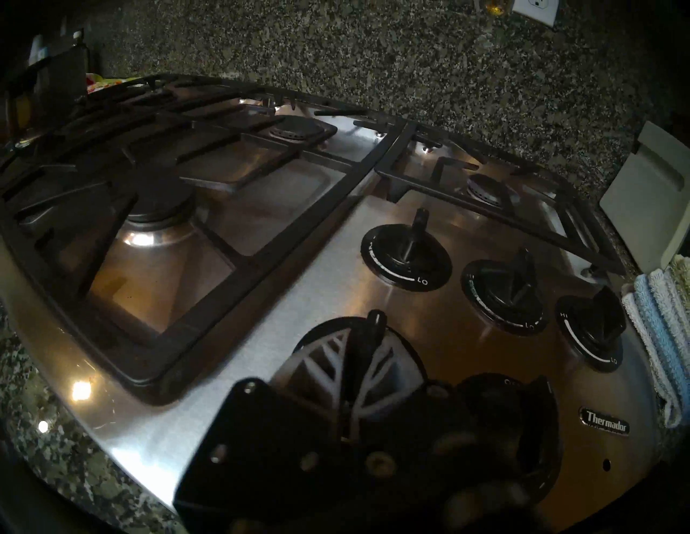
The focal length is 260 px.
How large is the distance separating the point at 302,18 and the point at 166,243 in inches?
19.54

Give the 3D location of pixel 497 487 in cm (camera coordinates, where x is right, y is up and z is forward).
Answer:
(3.2, -4.5, 4.2)

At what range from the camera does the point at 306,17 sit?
41.3 centimetres

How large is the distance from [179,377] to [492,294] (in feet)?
0.604

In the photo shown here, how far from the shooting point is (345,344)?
0.102 meters

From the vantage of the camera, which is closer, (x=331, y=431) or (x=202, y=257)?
(x=331, y=431)

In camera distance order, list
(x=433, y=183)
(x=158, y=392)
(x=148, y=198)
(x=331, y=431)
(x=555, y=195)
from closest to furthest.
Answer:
(x=331, y=431), (x=158, y=392), (x=148, y=198), (x=433, y=183), (x=555, y=195)

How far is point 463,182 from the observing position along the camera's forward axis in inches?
13.06

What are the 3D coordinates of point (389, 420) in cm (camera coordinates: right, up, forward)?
(1.3, -4.1, 6.6)

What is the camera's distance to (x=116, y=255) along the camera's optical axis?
0.590 feet

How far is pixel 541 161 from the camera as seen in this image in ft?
1.368

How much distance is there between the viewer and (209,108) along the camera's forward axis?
0.355 m

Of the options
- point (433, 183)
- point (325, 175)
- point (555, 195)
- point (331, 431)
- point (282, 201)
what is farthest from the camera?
point (555, 195)

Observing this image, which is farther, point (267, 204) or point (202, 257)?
point (267, 204)

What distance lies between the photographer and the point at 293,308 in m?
0.147

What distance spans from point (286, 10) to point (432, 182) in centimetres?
47.5

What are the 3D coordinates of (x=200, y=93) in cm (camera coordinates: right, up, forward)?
(-23.9, 29.3, 40.3)

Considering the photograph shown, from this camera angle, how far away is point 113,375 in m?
0.103

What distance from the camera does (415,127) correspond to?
0.380 m

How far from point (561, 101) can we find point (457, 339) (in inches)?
18.31

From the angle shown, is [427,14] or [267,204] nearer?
[267,204]

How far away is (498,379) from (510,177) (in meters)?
0.327

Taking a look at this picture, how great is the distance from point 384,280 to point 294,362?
96 millimetres
